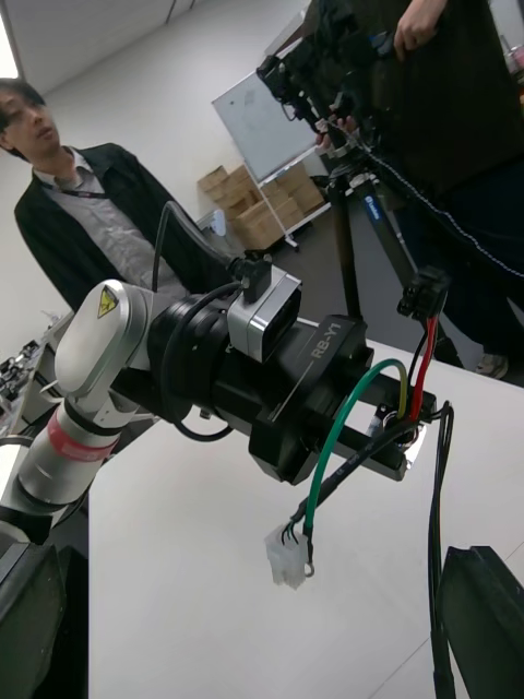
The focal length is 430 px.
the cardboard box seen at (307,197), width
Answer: 29 cm
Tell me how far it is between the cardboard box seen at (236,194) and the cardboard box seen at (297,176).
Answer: 69 cm
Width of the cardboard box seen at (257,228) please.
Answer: 44 cm
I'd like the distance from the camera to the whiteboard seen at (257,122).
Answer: 426 cm
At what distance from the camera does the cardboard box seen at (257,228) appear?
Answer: 467 cm
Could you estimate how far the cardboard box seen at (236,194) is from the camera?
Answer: 472 cm
